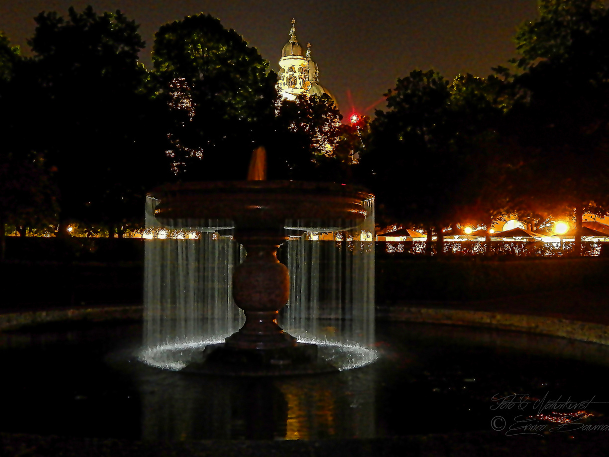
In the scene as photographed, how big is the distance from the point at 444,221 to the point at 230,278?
12.8m

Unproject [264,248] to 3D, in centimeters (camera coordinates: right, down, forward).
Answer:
(-53, 26, 909)

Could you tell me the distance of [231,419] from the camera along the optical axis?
232 inches

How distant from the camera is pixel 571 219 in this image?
132 feet

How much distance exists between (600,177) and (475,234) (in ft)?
122

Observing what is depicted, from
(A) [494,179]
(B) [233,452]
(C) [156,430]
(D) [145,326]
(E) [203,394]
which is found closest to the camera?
(B) [233,452]

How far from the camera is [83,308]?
12707mm

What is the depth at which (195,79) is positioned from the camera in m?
34.7

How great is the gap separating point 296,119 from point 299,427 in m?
27.0

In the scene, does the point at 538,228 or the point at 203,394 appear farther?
the point at 538,228

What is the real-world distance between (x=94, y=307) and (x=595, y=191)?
21627 mm

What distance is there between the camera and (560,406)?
21.2 feet

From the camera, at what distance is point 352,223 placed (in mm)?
8709

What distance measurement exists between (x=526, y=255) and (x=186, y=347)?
75.8 feet

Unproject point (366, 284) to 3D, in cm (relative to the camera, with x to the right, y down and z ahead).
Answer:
(179, 161, 1957)

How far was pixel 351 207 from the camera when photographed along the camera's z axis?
8.33 meters

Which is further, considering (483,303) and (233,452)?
(483,303)

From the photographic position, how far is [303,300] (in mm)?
18844

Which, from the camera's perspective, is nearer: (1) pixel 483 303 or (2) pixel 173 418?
(2) pixel 173 418

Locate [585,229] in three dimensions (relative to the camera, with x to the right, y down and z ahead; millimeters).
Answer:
(20612, 89, 49510)

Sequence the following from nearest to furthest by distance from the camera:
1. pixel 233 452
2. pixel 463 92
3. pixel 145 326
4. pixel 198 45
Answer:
pixel 233 452 < pixel 145 326 < pixel 198 45 < pixel 463 92

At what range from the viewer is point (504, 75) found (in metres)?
33.4

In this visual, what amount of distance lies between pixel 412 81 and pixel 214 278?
1546cm
